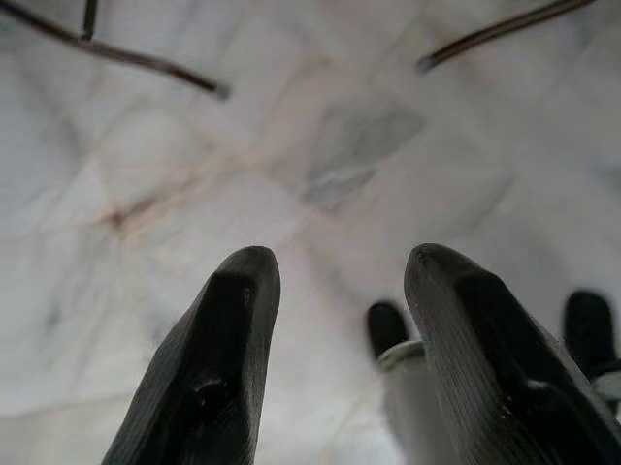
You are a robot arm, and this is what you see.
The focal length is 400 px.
Question: Check whether the distance from the camera to the spot at (575, 92) is below 43 centimeters.
Answer: No.

Question: Which one is closer to the lens, the spot at (350, 199) or the spot at (53, 96), in this image?
Answer: Of the spot at (350, 199) and the spot at (53, 96), the one in front from the camera's view is the spot at (350, 199).

Question: For this image, determine the depth of the spot at (35, 369). Give it in centimeters.
Answer: Along the camera's viewing axis, the spot at (35, 369) is 75.7 centimeters out.

Question: camera to the spot at (122, 186) distance pls
Give it in centimeters.
Answer: The z-distance from the camera to the spot at (122, 186) is 78.7 centimeters.

Question: Tell me how far it is between the spot at (51, 75) and the spot at (35, 369). Give it in centimeters.
Answer: Measured point to point, the spot at (51, 75) and the spot at (35, 369) are 60.7 centimeters apart.

Question: What distance separates the spot at (122, 186) from the spot at (539, 108)? Give it in centimeters.
Answer: The spot at (122, 186) and the spot at (539, 108) are 85.6 centimeters apart.

Question: what is distance between the spot at (575, 92) and the spot at (350, 199)
Give it in centimeters.
Answer: The spot at (350, 199) lies at a distance from the spot at (575, 92) of about 53.0 centimeters.

